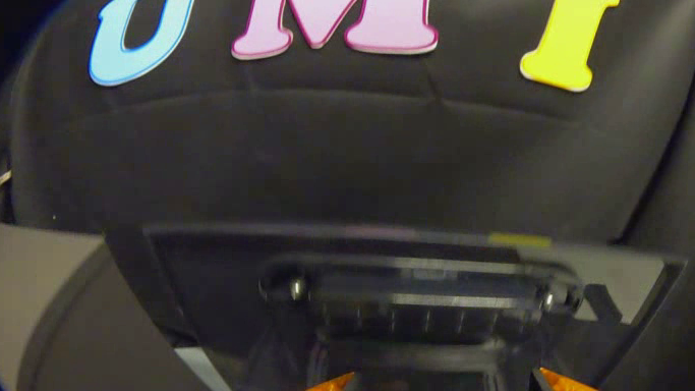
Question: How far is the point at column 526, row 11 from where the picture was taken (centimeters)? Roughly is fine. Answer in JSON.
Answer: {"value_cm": 42}

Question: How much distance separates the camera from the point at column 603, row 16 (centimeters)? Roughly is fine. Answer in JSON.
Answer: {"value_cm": 37}

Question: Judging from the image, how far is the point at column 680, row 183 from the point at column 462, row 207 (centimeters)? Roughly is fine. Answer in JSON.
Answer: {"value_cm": 48}

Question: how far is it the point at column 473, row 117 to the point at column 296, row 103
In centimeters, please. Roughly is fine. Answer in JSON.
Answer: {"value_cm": 32}

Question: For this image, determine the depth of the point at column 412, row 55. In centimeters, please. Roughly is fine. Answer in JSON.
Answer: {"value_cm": 50}

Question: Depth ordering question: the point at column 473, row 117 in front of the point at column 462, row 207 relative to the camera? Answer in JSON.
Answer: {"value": true}

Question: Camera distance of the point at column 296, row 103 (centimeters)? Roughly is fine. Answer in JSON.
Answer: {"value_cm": 57}

